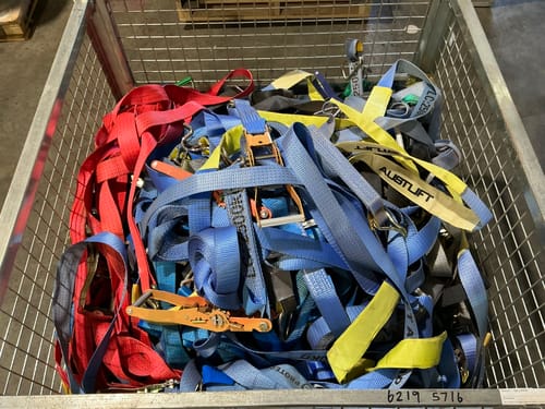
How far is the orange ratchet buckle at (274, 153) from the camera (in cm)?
106.2
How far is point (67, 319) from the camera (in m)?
0.950
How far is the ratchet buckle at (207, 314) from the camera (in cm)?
100.0
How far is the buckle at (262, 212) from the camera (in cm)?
106.2
